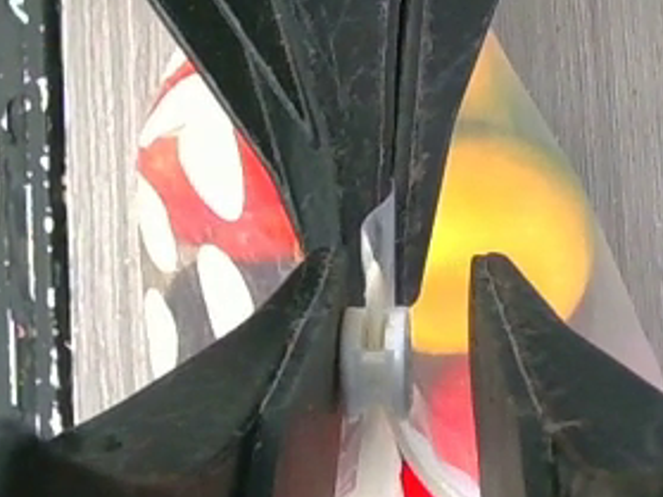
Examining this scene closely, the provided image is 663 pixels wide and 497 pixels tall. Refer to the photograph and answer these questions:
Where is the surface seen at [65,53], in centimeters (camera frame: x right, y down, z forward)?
(-11.4, -8.4, 40.7)

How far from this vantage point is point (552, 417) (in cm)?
8.2

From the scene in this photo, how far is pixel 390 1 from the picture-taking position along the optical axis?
0.126m

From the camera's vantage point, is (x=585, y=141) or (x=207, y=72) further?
(x=585, y=141)

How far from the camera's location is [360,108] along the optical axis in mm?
135

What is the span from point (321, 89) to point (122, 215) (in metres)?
0.290

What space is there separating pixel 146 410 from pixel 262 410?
1.1cm

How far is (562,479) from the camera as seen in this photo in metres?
0.063

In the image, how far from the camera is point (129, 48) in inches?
15.91

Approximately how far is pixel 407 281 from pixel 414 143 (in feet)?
0.093

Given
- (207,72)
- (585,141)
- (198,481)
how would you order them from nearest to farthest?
(198,481)
(207,72)
(585,141)

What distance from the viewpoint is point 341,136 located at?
13.7cm

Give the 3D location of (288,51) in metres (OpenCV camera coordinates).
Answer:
(-0.006, -0.027, 0.129)

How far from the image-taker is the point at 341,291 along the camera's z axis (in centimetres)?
13.7

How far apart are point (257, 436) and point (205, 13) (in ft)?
0.342

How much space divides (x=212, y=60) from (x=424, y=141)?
45mm

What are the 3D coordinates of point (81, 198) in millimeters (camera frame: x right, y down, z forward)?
(-105, -22, 409)

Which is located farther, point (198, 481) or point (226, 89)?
point (226, 89)

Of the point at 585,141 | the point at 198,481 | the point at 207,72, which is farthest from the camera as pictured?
the point at 585,141

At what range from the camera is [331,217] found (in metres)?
0.153

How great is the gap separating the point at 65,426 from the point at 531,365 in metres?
0.350

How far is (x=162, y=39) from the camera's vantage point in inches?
15.84

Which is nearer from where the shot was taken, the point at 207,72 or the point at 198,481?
the point at 198,481
